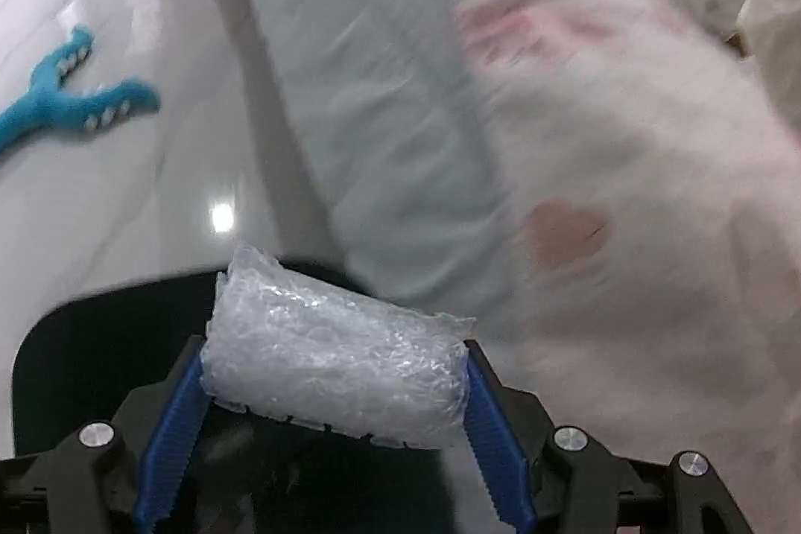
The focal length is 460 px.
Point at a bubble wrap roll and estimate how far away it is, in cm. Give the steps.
Location: (308, 352)
Endpoints: (210, 320), (465, 381)
Size in the image = sqrt((465 - 210)^2 + (381 - 320)^2) = 262 px
Actual size: about 6.0 cm
Depth = focal length * actual size / size in the image = 460 * 6.0 / 262 = 10.5 cm
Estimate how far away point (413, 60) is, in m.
0.22
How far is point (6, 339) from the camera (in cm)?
45.2
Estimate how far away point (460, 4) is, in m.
0.17
